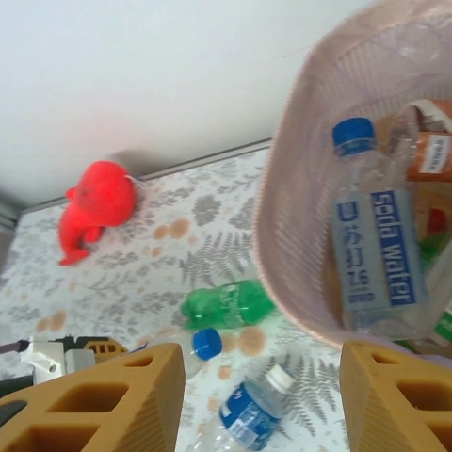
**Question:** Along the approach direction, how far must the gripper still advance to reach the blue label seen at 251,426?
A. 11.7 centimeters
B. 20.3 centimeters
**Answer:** B

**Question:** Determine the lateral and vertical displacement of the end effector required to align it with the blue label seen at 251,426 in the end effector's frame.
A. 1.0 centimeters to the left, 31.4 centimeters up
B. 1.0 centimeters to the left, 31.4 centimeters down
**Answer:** B

